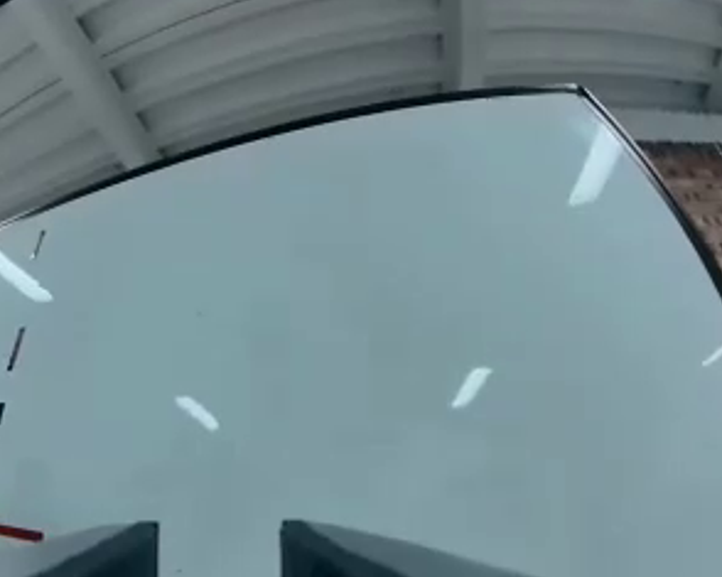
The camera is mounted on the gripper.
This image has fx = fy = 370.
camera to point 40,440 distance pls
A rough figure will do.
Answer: ~26 cm
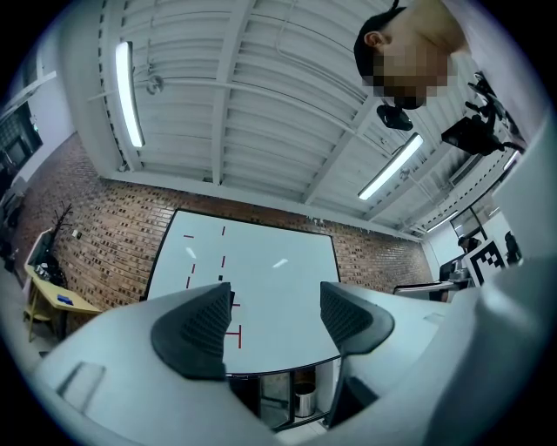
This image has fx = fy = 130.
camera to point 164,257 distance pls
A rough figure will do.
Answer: ~58 cm
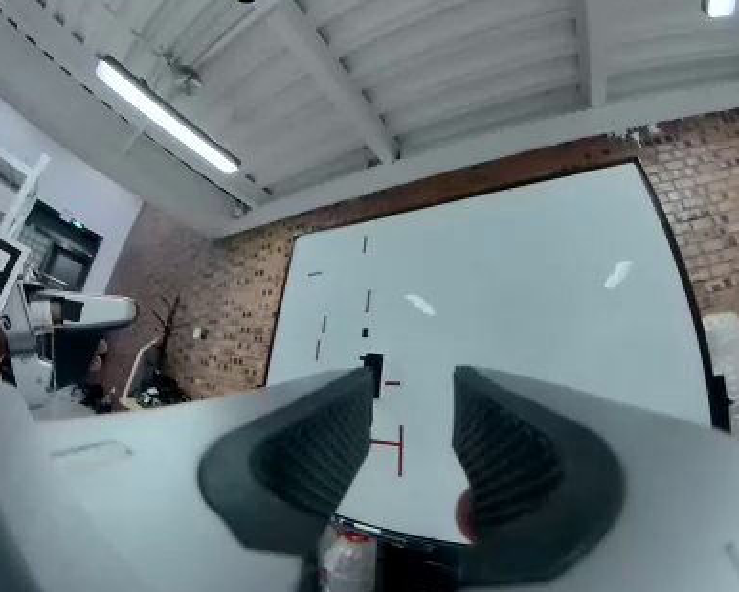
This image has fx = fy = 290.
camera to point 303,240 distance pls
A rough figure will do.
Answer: ~112 cm
